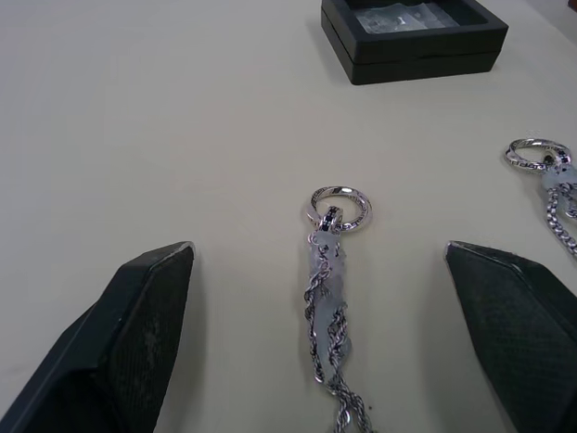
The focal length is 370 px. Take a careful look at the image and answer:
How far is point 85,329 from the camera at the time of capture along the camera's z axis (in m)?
0.060

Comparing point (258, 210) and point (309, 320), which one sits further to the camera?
point (258, 210)

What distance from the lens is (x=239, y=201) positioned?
4.57 inches

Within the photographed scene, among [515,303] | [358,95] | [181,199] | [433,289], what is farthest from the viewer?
[358,95]

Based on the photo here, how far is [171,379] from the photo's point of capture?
0.270 feet

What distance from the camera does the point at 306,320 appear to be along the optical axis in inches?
3.59

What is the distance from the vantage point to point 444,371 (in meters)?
0.082

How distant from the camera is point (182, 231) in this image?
0.109 metres

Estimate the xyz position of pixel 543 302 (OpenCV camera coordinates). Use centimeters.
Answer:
(4.5, 1.5, 6.4)

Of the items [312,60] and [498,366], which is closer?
[498,366]

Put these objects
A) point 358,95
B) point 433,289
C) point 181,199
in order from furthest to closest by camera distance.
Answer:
point 358,95 > point 181,199 > point 433,289

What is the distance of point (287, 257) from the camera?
0.335 feet

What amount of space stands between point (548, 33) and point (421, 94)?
0.320ft

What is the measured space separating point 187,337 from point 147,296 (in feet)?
0.078

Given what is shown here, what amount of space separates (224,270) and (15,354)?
0.052m

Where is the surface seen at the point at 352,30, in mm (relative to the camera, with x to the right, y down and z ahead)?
(28, -81, 159)

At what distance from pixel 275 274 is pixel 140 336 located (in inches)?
1.60

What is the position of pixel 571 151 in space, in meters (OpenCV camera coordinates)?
(0.100, -0.023, 0.128)

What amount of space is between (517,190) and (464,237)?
2.9cm

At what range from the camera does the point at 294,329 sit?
0.089 metres

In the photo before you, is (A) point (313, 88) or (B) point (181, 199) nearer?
(B) point (181, 199)

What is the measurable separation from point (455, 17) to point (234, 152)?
13.6 centimetres

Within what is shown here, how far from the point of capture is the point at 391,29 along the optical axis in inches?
7.15
